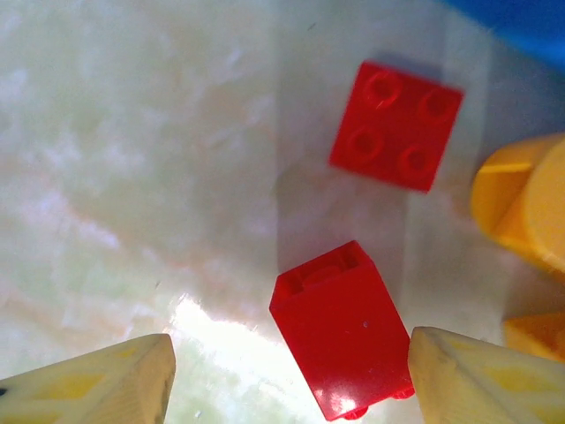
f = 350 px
(1) Figure out the distance from the fingertips to the red four-stud brick at <397, 125>.
Solution: about 69 mm
(2) Say whether the tilted red brick at <340, 326> is less than 34 mm from the pincer tips. (yes/no)
Solution: yes
